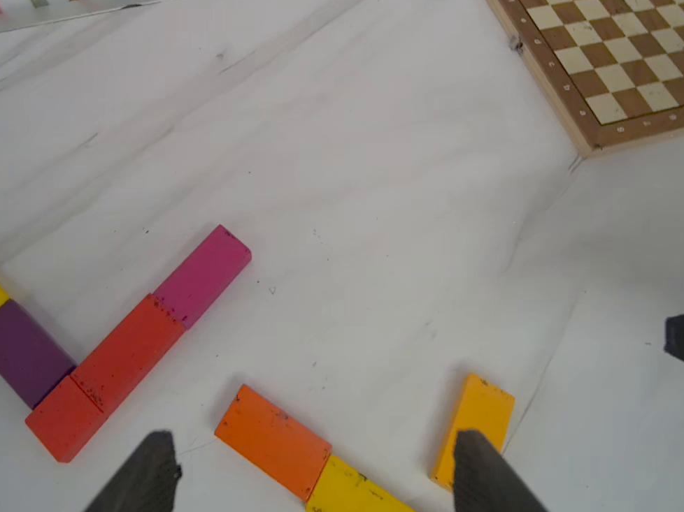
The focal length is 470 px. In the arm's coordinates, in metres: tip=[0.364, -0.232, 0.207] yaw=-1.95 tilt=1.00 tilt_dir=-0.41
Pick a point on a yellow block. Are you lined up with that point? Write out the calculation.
Yellow block: at (352, 506)
Going straight down, the gripper lands at: (297, 478)
Error right in the image: about 0.029 m
Error up in the image: about -0.012 m
Image right, in the arm's axes = (cos(yaw), sin(yaw)) = (cos(-1.95), sin(-1.95)) = (-0.370, -0.929)
Image up, in the arm's axes = (-sin(yaw), cos(yaw)) = (0.929, -0.370)
Move = error right * image right + error up * image up = 0.029 * (-0.370, -0.929) + (-0.012) * (0.929, -0.370) = (-0.022, -0.023) m
Target = tip + move = (0.364, -0.232) + (-0.022, -0.023) = (0.342, -0.255) m
Length of the move = sqrt((-0.022)^2 + (-0.023)^2) = 0.032 m
Lined up (within 0.02 m)? 0.032 >= 0.02, so no
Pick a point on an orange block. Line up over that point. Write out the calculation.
Orange block: at (259, 429)
Going straight down, the gripper lands at: (297, 478)
Error right in the image: about -0.022 m
Error up in the image: about 0.022 m
Image right, in the arm's axes = (cos(yaw), sin(yaw)) = (cos(-1.95), sin(-1.95)) = (-0.370, -0.929)
Image up, in the arm's axes = (-sin(yaw), cos(yaw)) = (0.929, -0.370)
Move = error right * image right + error up * image up = -0.022 * (-0.370, -0.929) + 0.022 * (0.929, -0.370) = (0.029, 0.012) m
Target = tip + move = (0.364, -0.232) + (0.029, 0.012) = (0.393, -0.220) m
Length of the move = sqrt(0.029^2 + 0.012^2) = 0.031 m
Lined up before moving (within 0.02 m)? 0.031 >= 0.02, so no
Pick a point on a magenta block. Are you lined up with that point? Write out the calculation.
Magenta block: at (221, 255)
Going straight down, the gripper lands at: (297, 478)
Error right in the image: about -0.051 m
Error up in the image: about 0.117 m
Image right, in the arm's axes = (cos(yaw), sin(yaw)) = (cos(-1.95), sin(-1.95)) = (-0.370, -0.929)
Image up, in the arm's axes = (-sin(yaw), cos(yaw)) = (0.929, -0.370)
Move = error right * image right + error up * image up = -0.051 * (-0.370, -0.929) + 0.117 * (0.929, -0.370) = (0.128, 0.004) m
Target = tip + move = (0.364, -0.232) + (0.128, 0.004) = (0.492, -0.228) m
Length of the move = sqrt(0.128^2 + 0.004^2) = 0.128 m
Lined up (within 0.02 m)? 0.128 >= 0.02, so no
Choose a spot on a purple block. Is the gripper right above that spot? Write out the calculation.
Purple block: at (11, 339)
Going straight down, the gripper lands at: (297, 478)
Error right in the image: about -0.167 m
Error up in the image: about 0.065 m
Image right, in the arm's axes = (cos(yaw), sin(yaw)) = (cos(-1.95), sin(-1.95)) = (-0.370, -0.929)
Image up, in the arm's axes = (-sin(yaw), cos(yaw)) = (0.929, -0.370)
Move = error right * image right + error up * image up = -0.167 * (-0.370, -0.929) + 0.065 * (0.929, -0.370) = (0.122, 0.131) m
Target = tip + move = (0.364, -0.232) + (0.122, 0.131) = (0.486, -0.101) m
Length of the move = sqrt(0.122^2 + 0.131^2) = 0.179 m
Lined up (within 0.02 m)? 0.179 >= 0.02, so no
